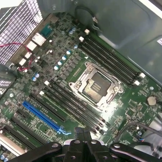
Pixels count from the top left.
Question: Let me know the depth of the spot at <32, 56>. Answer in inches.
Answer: 10.9 inches

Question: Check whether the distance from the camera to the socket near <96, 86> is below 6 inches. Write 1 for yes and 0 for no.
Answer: 0

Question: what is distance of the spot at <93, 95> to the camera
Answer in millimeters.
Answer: 282 millimeters

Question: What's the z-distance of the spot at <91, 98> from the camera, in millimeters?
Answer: 282 millimeters

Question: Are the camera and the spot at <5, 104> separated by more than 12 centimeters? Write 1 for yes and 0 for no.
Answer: 1

